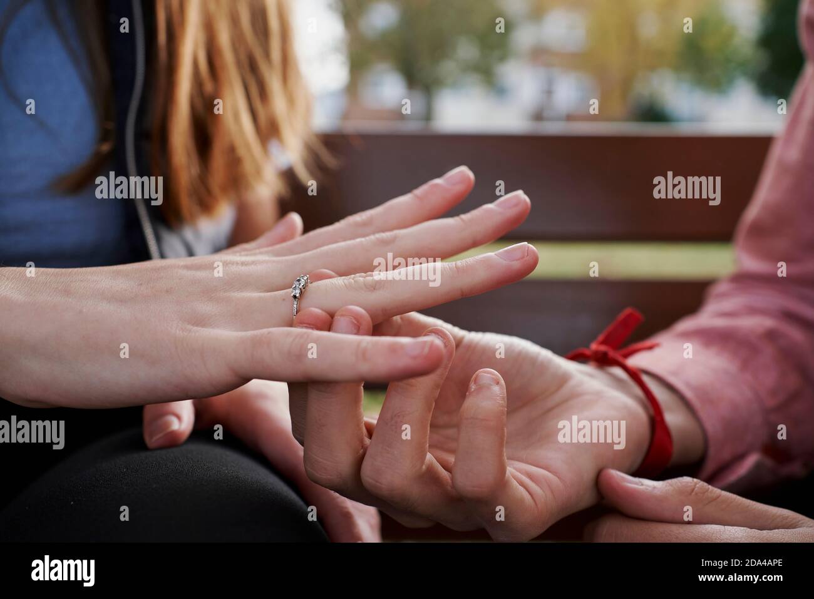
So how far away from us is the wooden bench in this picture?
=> around 0.80 meters
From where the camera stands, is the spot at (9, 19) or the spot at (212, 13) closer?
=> the spot at (9, 19)
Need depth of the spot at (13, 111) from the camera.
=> around 0.59 meters
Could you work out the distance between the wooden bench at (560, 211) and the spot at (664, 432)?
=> around 0.30 meters
